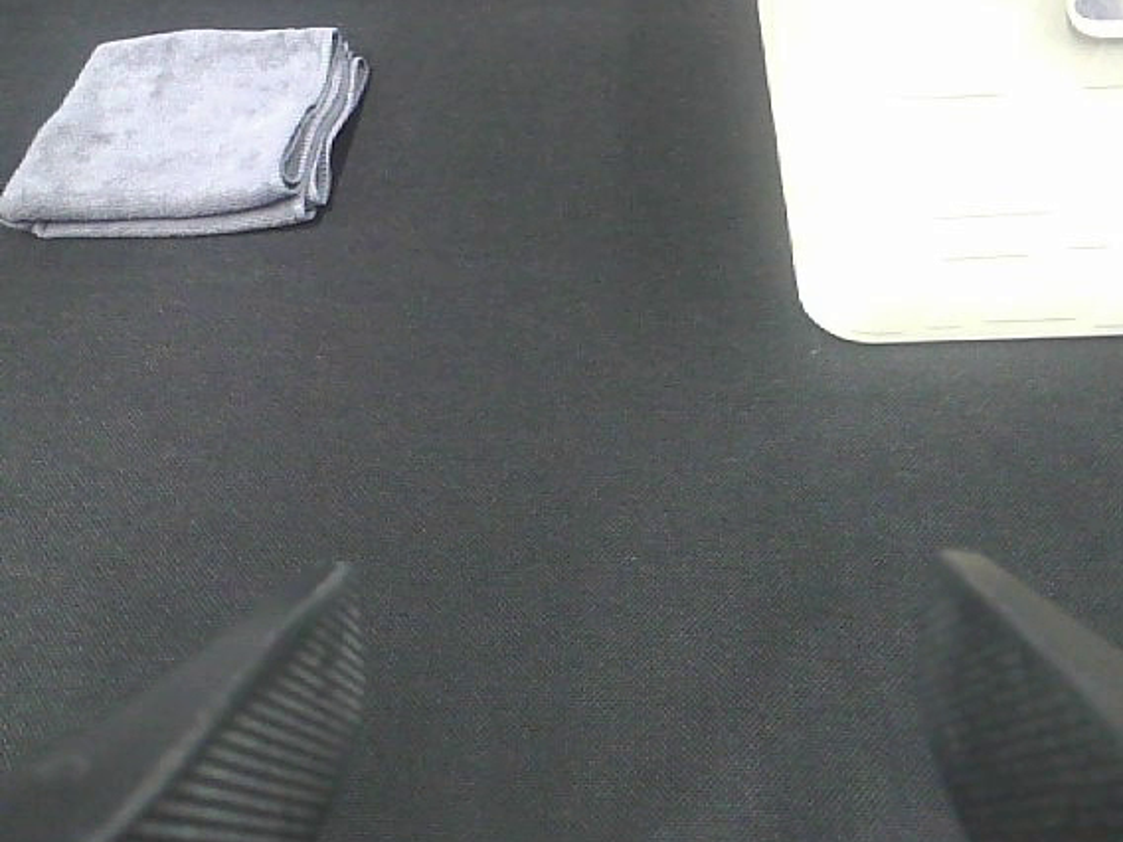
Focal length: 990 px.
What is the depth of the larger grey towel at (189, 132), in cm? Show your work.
Physical span ≈ 16.5 cm
Opposite edges: (37, 135), (337, 130)
Span in the image = √((337 − 37)² + (135 − 130)²) = 300 px
Depth = focal length × physical span ÷ span in the image = 990 × 16.5 ÷ 300 = 54.5 cm
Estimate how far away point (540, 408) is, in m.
0.451
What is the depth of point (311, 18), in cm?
66.1
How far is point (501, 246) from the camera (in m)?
0.519
